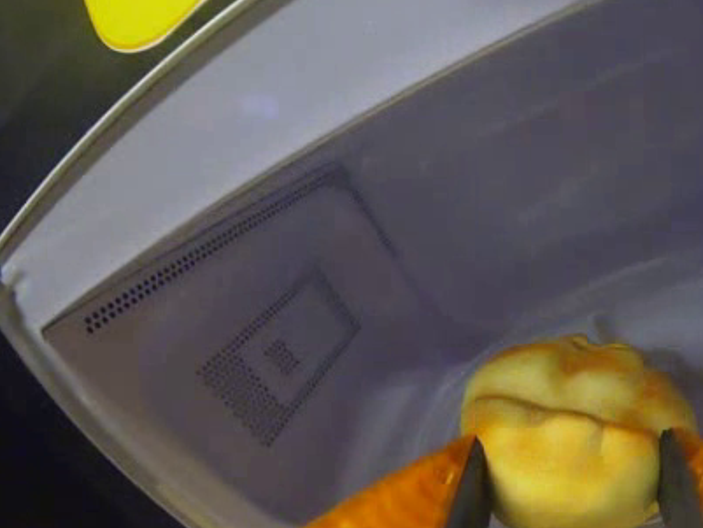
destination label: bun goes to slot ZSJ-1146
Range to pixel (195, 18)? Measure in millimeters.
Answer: 500 millimetres
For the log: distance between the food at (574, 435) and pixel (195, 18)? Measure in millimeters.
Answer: 531 millimetres
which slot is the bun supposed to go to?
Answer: slot ZSJ-1146
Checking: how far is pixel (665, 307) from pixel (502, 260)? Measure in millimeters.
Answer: 112 millimetres
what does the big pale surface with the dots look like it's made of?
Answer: probably smooth plastic or painted metal
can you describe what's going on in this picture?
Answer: a gripper with orange fingers and dark tips is at a golden-brown, bread-like item. behind it is a pale greyish surface with a rim and patterns of small dark dots. there's a dark background on the left and part of something bright yellow at the top.
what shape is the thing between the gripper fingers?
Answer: it's a lumpy, rounded shape with a crease running across it.
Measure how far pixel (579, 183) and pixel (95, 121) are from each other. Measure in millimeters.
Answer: 550 millimetres
